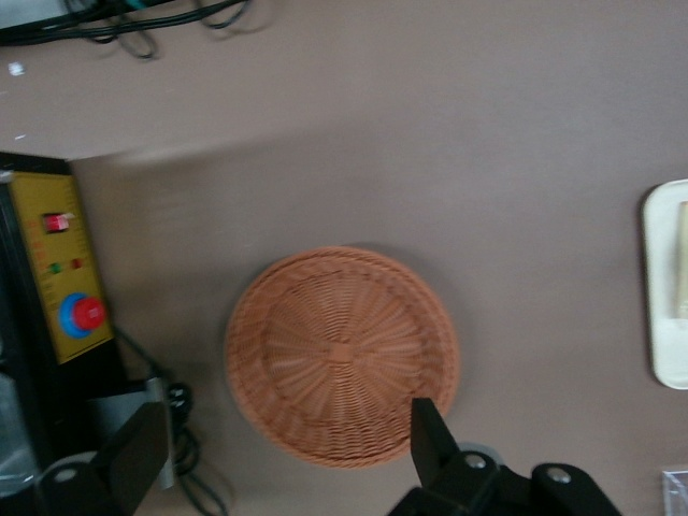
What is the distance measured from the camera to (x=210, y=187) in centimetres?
55.0

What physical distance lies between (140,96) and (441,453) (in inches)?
23.02

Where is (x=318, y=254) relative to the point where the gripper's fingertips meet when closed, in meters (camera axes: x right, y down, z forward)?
(-0.022, -0.064, 0.345)

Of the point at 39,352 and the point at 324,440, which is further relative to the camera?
the point at 324,440

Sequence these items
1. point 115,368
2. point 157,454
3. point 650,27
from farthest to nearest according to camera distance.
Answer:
point 115,368 → point 650,27 → point 157,454

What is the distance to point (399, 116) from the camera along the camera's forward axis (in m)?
0.511

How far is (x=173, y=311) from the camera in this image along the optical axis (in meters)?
0.585

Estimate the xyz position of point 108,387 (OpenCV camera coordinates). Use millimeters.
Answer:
(-324, 168, 562)

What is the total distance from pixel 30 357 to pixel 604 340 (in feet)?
2.264

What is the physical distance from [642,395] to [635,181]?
0.275m

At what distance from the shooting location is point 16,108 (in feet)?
1.835

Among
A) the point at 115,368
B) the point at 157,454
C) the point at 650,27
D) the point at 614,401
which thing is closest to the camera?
the point at 157,454

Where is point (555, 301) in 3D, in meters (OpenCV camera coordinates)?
(0.265, 0.048, 0.528)

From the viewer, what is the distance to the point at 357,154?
523mm

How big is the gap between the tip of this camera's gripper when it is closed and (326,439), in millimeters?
440

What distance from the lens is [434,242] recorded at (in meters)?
0.531

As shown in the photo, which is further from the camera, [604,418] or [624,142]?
[604,418]

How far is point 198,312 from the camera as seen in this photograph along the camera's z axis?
581mm

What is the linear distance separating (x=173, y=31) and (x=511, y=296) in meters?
0.544

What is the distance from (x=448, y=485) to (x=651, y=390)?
58.7 centimetres

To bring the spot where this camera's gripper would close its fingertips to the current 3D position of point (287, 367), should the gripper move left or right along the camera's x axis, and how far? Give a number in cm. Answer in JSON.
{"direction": "left", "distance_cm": 6.9}

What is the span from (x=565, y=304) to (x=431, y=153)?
0.257 m

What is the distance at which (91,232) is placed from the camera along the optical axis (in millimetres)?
578

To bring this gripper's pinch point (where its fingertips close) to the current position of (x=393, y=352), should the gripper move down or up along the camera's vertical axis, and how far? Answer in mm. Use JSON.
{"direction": "down", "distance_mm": 65}

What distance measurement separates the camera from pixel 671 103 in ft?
1.567

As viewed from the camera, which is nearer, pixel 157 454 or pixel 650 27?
pixel 157 454

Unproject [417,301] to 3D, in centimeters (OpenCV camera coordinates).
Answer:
(8.6, 4.6, 50.9)
